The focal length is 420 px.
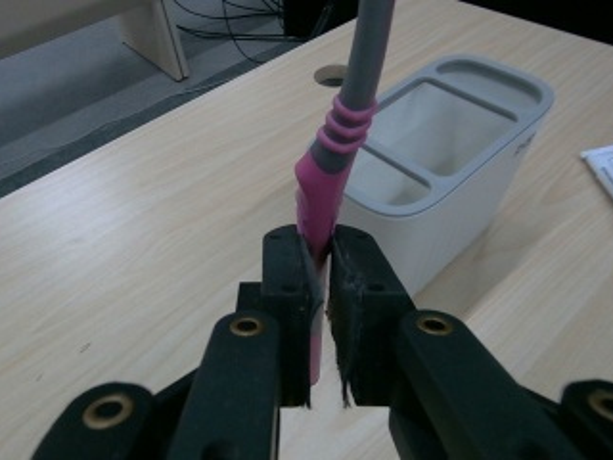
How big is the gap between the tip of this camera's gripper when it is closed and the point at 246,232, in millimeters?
230

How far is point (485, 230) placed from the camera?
33.0 centimetres

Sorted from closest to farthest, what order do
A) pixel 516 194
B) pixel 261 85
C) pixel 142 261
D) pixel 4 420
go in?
pixel 4 420, pixel 142 261, pixel 516 194, pixel 261 85

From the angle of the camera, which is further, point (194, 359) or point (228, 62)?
point (228, 62)

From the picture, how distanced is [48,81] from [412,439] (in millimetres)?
2222

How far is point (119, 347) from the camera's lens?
274mm

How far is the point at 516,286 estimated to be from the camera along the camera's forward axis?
0.299 metres

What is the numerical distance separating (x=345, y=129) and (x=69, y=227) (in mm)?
339

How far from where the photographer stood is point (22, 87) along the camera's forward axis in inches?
70.03

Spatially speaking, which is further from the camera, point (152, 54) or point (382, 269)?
point (152, 54)

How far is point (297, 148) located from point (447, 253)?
0.595 feet

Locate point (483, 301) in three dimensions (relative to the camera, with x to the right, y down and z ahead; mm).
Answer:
(121, 49, 291)

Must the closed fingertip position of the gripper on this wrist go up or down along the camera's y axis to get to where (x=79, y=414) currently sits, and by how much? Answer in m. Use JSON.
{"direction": "down", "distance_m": 0.019}

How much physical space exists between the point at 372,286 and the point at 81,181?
1.254 feet

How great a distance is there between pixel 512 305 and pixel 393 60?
0.334 metres

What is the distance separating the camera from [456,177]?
0.690ft

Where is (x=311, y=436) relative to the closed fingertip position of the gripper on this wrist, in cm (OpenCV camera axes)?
(-0.1, 11.2, 12.5)

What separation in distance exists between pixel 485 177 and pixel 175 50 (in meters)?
1.737

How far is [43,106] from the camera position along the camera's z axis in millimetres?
1672

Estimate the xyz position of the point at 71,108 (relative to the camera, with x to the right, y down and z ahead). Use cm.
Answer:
(-97.4, -50.6, 165.1)

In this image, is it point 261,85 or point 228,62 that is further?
point 228,62

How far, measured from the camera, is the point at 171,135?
1.388 ft

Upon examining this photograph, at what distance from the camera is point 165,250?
0.327 meters

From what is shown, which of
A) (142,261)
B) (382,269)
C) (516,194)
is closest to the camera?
(382,269)

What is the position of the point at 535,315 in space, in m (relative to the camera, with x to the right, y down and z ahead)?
(0.151, 0.057, 0.284)

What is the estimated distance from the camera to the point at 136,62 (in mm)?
1889

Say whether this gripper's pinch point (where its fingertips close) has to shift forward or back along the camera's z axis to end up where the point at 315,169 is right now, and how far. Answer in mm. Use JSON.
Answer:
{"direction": "back", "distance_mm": 25}
